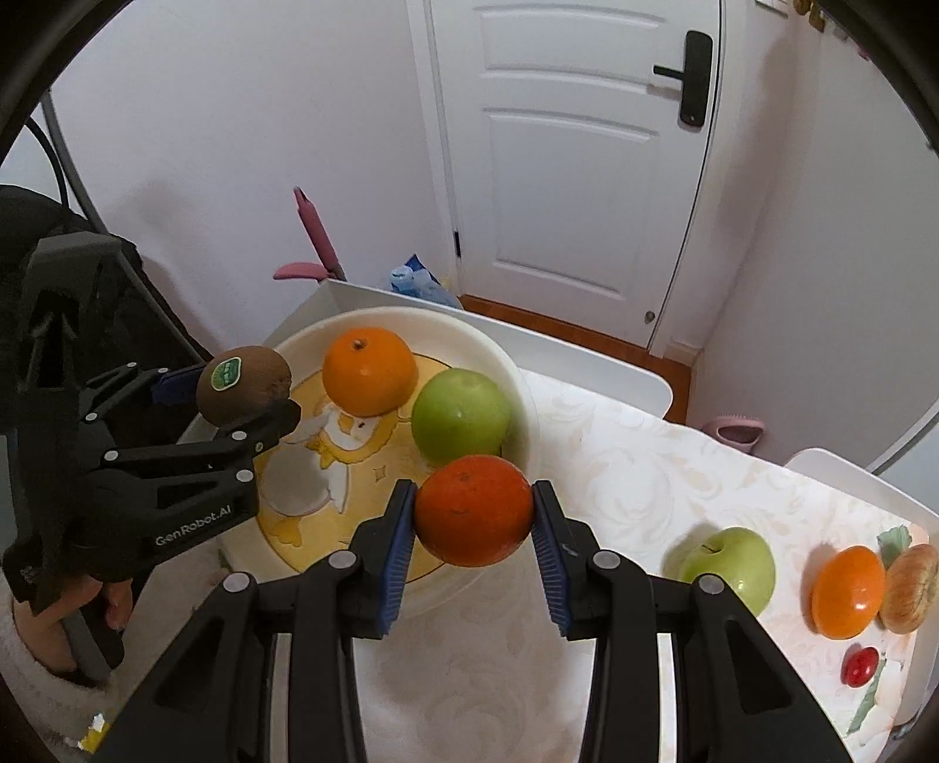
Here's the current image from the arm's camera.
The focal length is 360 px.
[INFO] grip width for the small orange seen at (x=370, y=369): 6 cm
[INFO] depth at the green apple seen at (x=461, y=414): 17 cm
